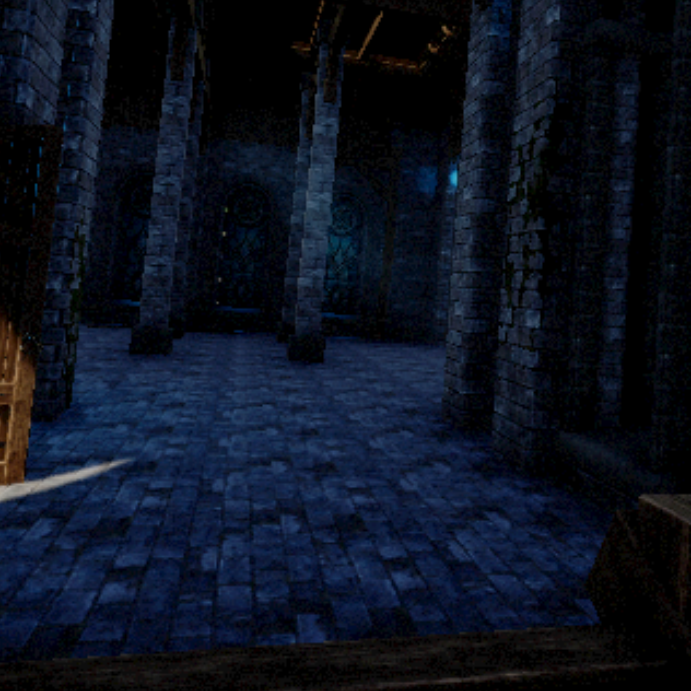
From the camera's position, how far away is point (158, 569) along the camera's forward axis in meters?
4.24

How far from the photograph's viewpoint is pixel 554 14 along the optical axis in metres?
6.20

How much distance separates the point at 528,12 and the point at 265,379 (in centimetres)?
730

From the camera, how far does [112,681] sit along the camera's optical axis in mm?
2682

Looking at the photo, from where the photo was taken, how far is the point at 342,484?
19.8 feet

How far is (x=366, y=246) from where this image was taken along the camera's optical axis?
2275 cm

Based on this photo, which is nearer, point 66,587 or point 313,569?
point 66,587

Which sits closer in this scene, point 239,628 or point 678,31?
point 239,628

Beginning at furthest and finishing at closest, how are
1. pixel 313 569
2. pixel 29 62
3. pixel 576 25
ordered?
pixel 576 25 > pixel 29 62 > pixel 313 569

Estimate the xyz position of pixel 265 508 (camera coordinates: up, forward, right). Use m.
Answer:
(-1.13, 5.35, -0.53)

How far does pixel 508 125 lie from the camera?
8110 millimetres

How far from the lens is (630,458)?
4.85 metres

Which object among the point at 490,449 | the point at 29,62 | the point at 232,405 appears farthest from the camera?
the point at 232,405

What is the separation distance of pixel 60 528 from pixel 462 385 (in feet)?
16.2

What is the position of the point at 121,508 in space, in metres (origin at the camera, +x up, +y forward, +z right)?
(-1.07, 5.26, -1.48)

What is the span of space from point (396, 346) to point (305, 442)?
1316cm

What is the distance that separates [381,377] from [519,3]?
725 cm

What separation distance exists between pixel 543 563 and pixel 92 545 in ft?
8.86

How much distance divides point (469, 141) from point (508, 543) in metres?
5.61

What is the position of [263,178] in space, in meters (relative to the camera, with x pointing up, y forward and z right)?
(5.33, 22.18, -2.50)

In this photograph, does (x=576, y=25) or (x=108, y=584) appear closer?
(x=108, y=584)

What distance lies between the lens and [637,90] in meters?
5.42

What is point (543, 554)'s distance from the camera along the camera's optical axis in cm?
460
